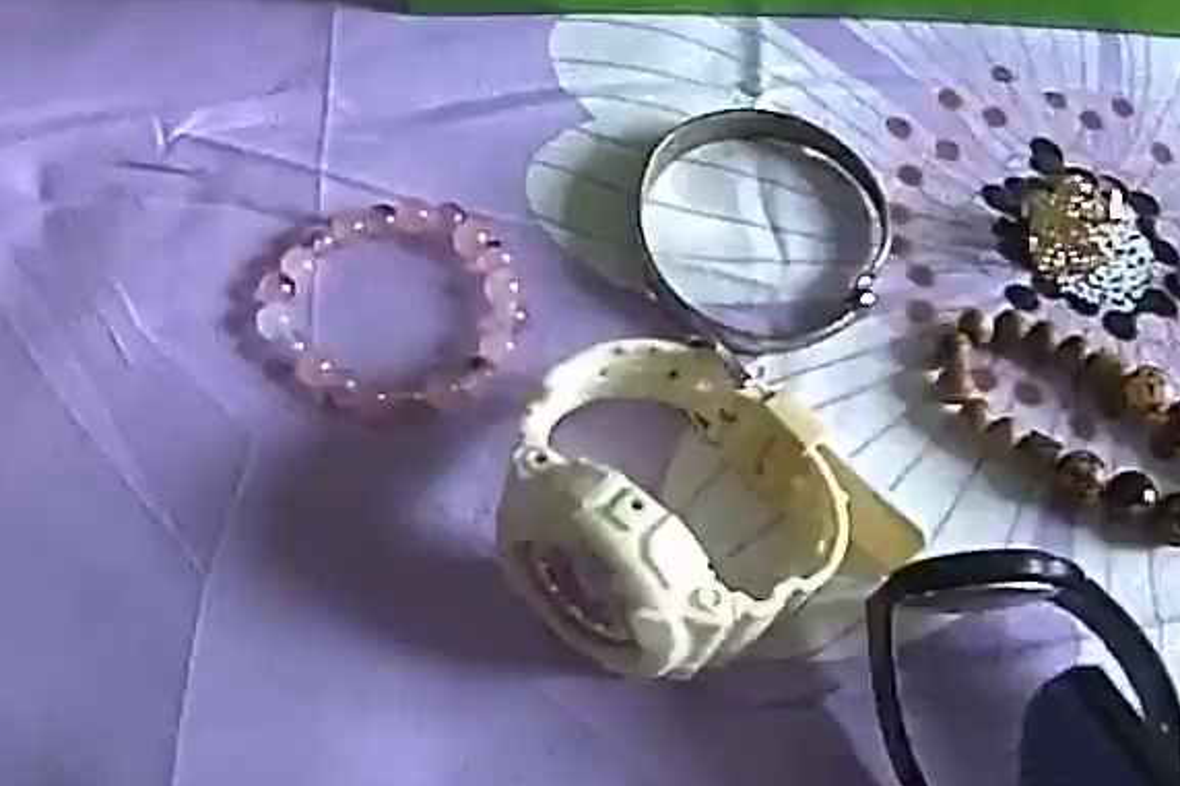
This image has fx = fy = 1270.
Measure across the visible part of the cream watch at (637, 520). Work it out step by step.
Actual size ≈ 6.3 cm
Endpoints: (533, 608), (786, 396)
Size in pixels = sqrt((786 - 533)^2 + (608 - 396)^2) = 330 px
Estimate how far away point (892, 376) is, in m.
0.264
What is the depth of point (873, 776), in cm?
22.1
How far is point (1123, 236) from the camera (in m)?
0.278
